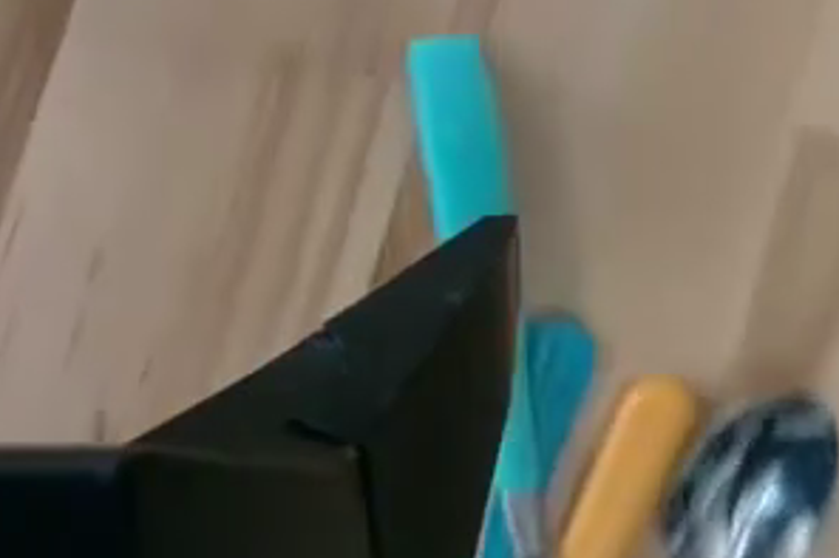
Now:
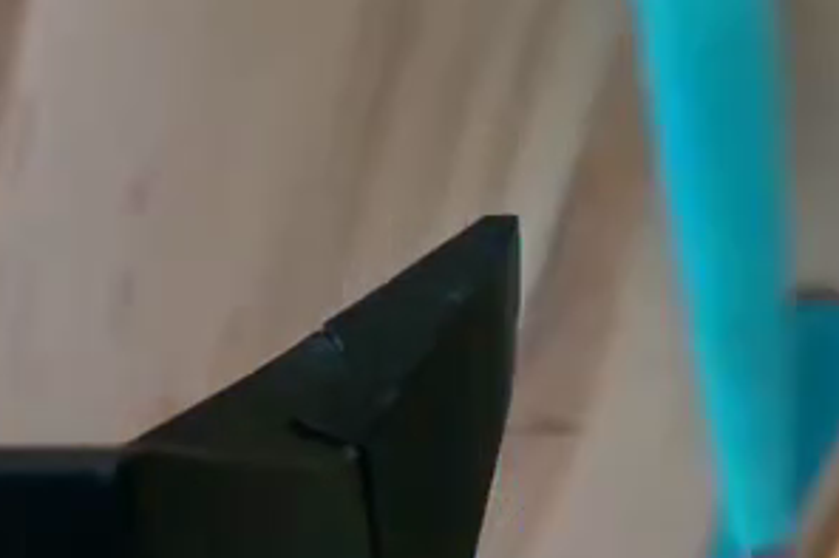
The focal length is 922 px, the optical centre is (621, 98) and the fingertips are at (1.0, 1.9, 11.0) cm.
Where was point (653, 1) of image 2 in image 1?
[422, 130]
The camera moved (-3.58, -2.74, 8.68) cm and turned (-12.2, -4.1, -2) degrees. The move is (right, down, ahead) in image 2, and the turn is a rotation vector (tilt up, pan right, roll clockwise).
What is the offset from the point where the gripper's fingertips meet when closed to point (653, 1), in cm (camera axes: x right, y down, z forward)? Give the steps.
Same point in image 1: (422, 130)
Lens distortion: small
Without the rotation = (422, 130) rotated by (12.2, 4.1, 2) degrees = (490, -73)
Disparity in x = 490 - 653 = -163 px
Pixels from centre = 490 - 621 = -131 px
Depth = (focal length · move right - pixels from centre · move ahead) / disparity = (922 · (-3.58) - (-131) · 8.68) / (-163) = (-3300.76 - (-1137.08)) / (-163) = -2163.68 / (-163) = 13.3 cm
Right of the camera = (x - centre x) · depth / focal length = (653 - 621) · 13.3 / 922 = 0.5 cm
Down from the camera = (y - centre y) · depth / focal length = (1 - 98) · 13.3 / 922 = -1.4 cm
From the fingertips = (right, down, depth) - fingertips = (0.5, -1.4, 13.3) - (1.0, 1.9, 11.0) = (-0.5, -3.3, 2.3) cm
Between the fingers? no
